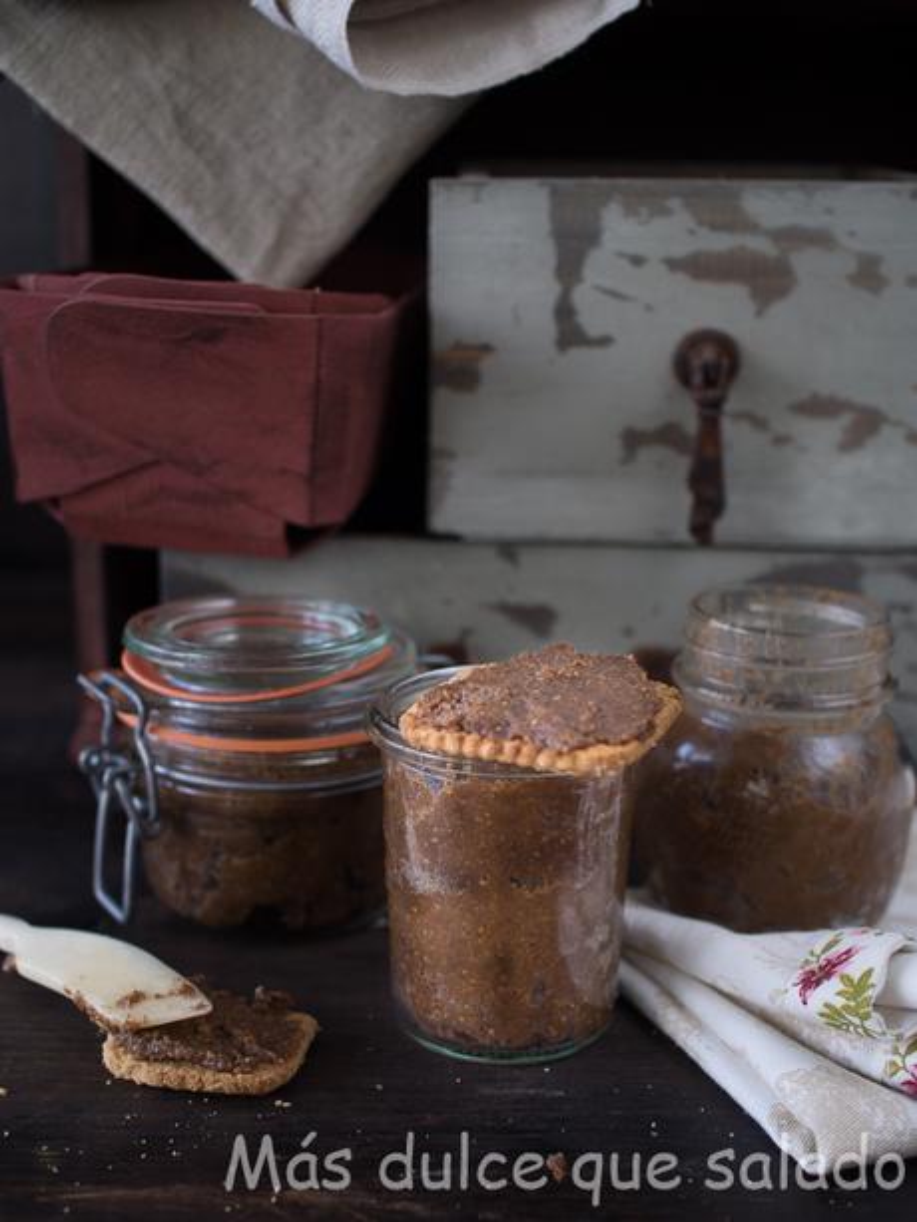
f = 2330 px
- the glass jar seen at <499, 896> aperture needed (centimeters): 6.1
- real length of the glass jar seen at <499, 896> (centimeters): 10.1
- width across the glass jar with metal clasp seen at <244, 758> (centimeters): 9.1
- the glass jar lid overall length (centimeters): 8.1
